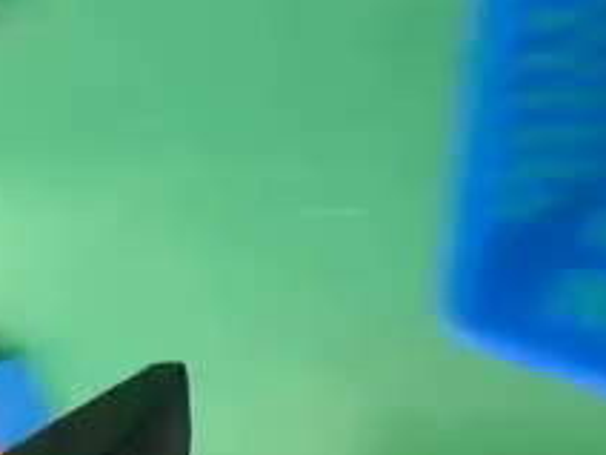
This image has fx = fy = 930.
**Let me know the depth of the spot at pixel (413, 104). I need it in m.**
The spot at pixel (413, 104) sits about 0.215 m away.

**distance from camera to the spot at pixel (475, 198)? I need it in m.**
Roughly 0.150 m.

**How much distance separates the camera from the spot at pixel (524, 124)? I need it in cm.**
Maybe 15.1 cm.

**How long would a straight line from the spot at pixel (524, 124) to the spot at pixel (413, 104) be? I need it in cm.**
Around 6.5 cm, point to point.

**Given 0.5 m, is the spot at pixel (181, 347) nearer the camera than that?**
Yes

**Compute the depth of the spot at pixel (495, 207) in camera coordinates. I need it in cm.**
That's 15.3 cm.

